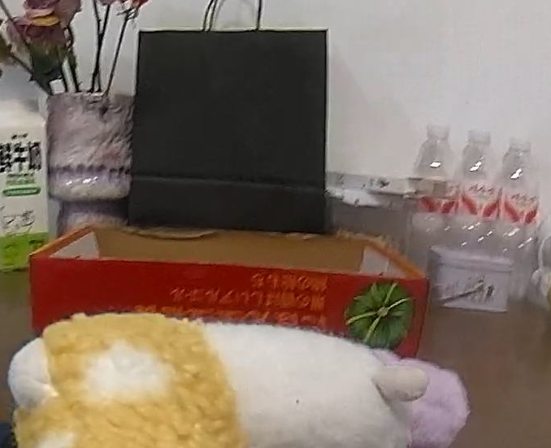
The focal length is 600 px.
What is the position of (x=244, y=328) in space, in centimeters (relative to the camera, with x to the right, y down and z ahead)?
(-0.8, 2.8, 15.8)

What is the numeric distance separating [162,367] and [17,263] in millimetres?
702

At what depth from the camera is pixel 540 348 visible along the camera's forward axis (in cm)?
57.7

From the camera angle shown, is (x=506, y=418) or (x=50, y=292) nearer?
(x=506, y=418)

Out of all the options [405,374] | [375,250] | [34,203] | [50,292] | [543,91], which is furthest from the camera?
[543,91]

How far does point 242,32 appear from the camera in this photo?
2.486ft

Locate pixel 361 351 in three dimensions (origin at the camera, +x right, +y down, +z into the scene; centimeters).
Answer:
(2.4, 3.4, 16.3)

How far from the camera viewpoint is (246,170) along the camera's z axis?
767 mm

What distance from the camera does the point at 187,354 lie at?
0.14 m

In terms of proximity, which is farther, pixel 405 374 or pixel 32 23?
pixel 32 23

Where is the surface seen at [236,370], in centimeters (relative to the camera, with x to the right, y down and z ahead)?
(-0.9, 3.5, 14.1)

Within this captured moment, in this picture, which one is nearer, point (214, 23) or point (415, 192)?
point (415, 192)

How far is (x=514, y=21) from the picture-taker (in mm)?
821

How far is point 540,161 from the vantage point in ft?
2.75

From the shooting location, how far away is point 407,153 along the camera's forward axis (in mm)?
856

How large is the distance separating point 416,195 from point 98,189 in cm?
40.7

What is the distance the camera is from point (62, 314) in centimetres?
46.5

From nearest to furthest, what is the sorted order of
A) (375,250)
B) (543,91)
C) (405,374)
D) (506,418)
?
(405,374) < (506,418) < (375,250) < (543,91)

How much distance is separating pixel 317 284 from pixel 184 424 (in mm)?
363

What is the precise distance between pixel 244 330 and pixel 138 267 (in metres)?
0.33

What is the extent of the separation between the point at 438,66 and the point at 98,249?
540mm

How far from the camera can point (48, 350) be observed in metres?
0.13

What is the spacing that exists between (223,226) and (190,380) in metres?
0.65
